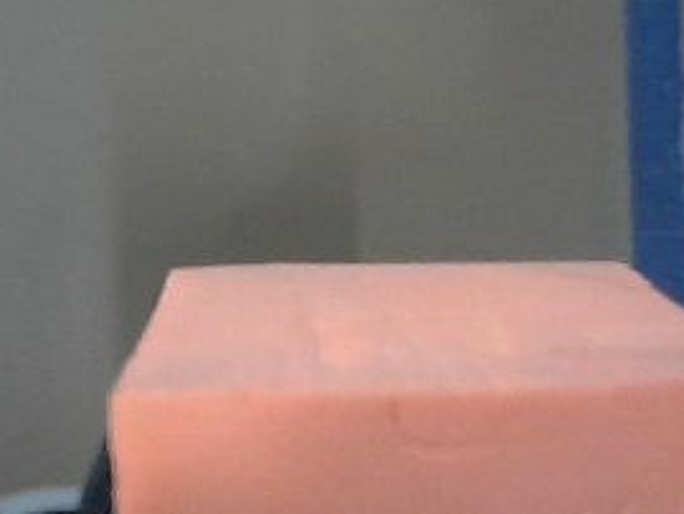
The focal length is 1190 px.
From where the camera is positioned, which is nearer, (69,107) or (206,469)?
(206,469)

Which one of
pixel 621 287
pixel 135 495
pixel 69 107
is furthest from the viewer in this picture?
pixel 69 107

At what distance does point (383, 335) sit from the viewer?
131 mm

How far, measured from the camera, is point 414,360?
4.68 inches

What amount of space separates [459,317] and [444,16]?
6.4 cm

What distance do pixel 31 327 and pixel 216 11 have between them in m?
0.057

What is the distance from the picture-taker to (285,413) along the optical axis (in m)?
0.108

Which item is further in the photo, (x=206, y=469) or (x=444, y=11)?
(x=444, y=11)

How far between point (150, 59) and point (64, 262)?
0.112 feet

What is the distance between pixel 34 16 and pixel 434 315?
8.1 centimetres

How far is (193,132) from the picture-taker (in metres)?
0.184

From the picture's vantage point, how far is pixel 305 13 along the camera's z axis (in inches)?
7.20

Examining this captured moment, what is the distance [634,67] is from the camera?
19.1cm

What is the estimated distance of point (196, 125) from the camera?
0.602 ft

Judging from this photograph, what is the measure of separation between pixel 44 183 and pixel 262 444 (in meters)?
0.088

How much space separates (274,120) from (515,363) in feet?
0.261

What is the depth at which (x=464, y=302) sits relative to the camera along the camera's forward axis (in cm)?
14.9

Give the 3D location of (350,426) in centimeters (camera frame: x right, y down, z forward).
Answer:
(0.1, 1.5, 10.8)

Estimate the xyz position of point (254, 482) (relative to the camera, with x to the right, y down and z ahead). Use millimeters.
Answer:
(-8, 20, 108)

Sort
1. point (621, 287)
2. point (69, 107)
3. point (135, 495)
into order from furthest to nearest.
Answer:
point (69, 107) > point (621, 287) > point (135, 495)

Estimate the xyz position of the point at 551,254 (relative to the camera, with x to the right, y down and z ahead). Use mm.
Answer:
(34, -1, 195)

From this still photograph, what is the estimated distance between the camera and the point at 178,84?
182mm

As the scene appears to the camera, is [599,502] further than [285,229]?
No
